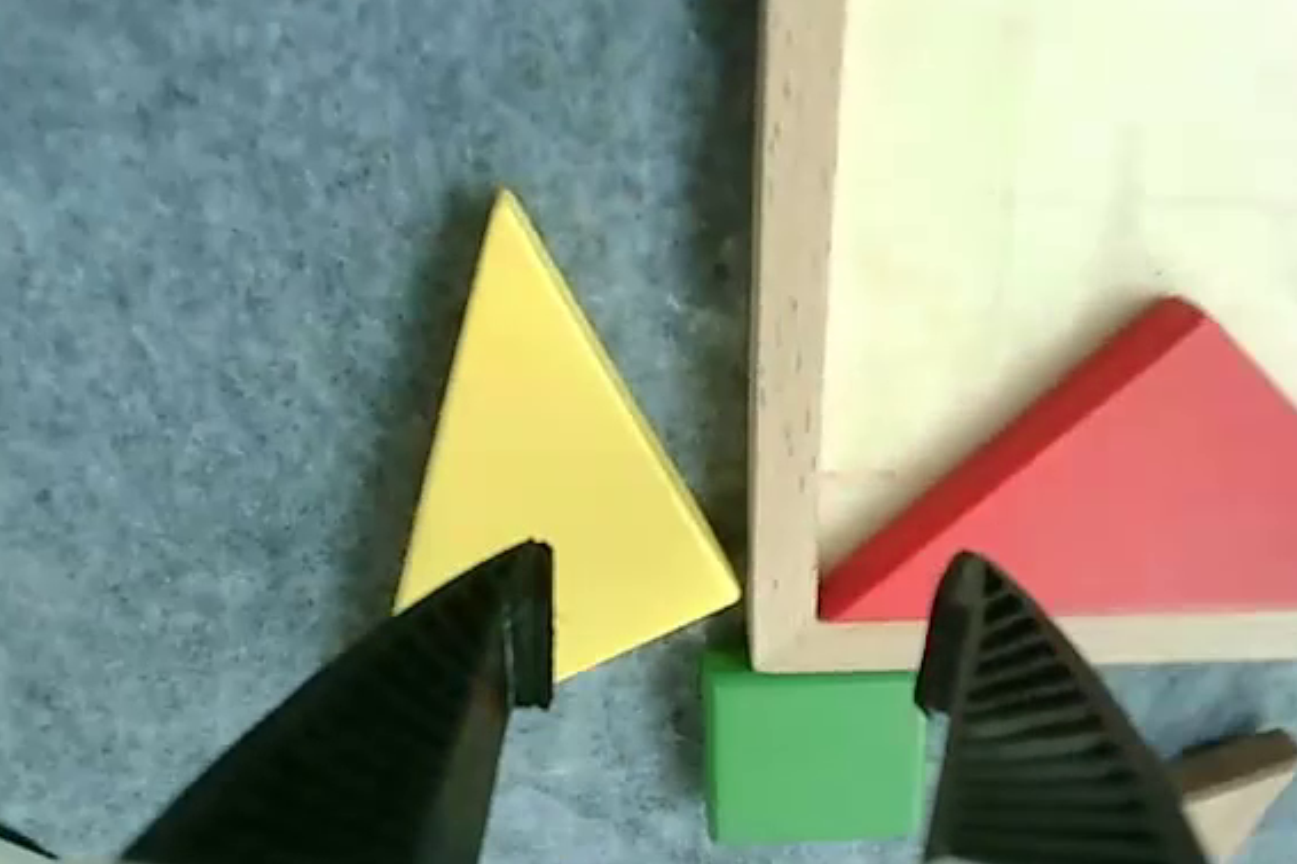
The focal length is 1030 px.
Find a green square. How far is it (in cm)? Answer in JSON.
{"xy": [812, 755], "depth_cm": 16.4}
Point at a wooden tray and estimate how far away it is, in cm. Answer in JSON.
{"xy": [1071, 21], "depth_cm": 12.6}
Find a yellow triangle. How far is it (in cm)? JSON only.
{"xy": [546, 452], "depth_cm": 14.5}
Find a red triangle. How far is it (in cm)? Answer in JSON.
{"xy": [1158, 487], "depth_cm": 14.4}
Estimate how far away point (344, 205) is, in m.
0.138
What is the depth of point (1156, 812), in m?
0.083
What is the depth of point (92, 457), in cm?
15.4
